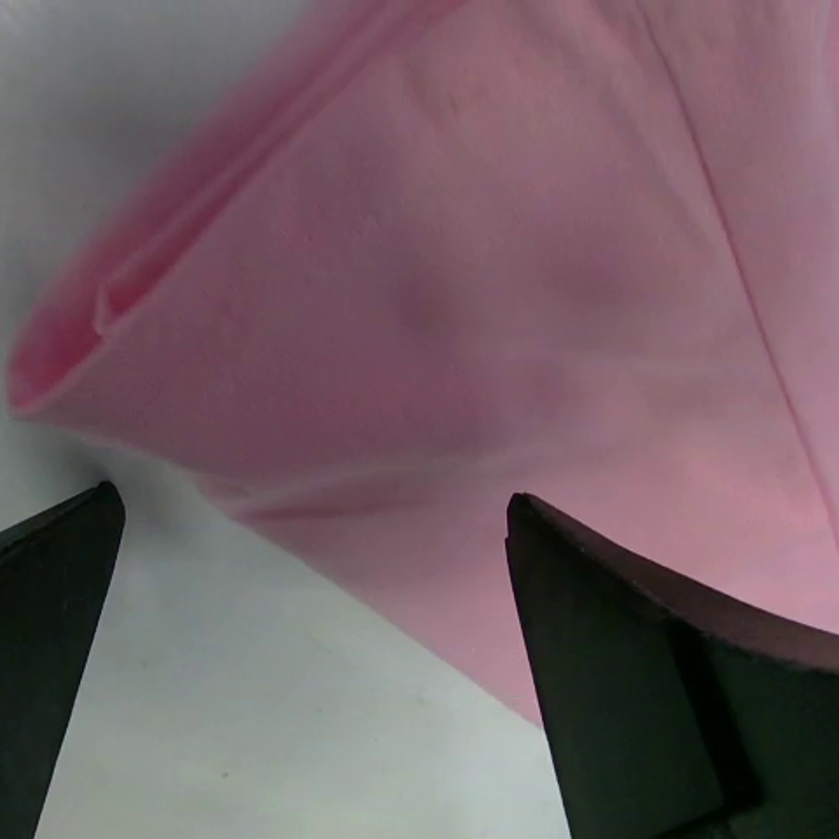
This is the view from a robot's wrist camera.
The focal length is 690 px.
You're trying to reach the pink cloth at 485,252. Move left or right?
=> Right.
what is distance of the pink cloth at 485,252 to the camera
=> 13 cm.
